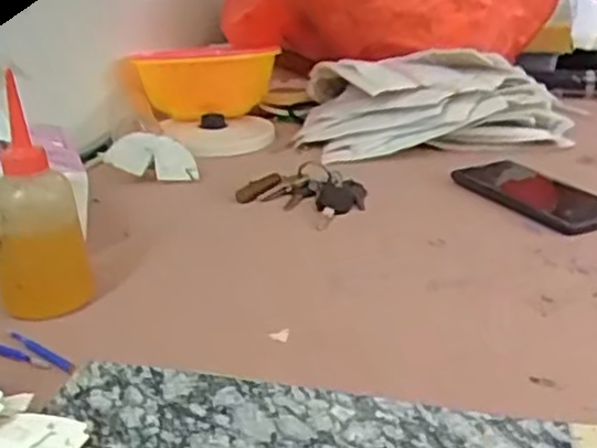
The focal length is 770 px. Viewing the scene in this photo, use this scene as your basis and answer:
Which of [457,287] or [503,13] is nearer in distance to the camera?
[457,287]

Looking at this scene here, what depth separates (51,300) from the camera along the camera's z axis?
1.772ft

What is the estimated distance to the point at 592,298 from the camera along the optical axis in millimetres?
545

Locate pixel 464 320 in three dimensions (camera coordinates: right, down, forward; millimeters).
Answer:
(111, 65, 520)

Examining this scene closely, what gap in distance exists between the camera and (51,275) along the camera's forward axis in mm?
535

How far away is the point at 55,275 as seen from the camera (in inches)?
21.19

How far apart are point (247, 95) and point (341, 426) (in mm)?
707

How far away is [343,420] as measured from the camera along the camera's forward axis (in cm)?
36.3

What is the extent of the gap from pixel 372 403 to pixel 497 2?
72.7cm

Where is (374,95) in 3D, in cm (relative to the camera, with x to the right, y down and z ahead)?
(8.4, -14.2, 85.3)

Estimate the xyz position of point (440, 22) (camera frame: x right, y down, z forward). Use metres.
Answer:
(0.175, -0.248, 0.953)

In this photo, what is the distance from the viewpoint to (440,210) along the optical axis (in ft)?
2.302

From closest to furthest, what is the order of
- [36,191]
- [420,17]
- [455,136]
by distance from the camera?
[36,191] → [455,136] → [420,17]

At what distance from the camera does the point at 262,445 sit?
1.136ft

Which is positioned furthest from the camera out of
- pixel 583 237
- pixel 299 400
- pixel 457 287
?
pixel 583 237

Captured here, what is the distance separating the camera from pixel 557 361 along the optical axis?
0.466 meters

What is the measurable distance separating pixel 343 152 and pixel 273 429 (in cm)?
54.2

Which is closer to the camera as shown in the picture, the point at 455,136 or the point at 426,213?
the point at 426,213

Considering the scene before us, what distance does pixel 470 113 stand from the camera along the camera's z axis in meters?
0.839

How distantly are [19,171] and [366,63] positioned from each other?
19.34 inches

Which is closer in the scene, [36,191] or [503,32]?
[36,191]

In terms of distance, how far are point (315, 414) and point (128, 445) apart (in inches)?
3.47

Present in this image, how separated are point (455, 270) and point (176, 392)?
0.920ft
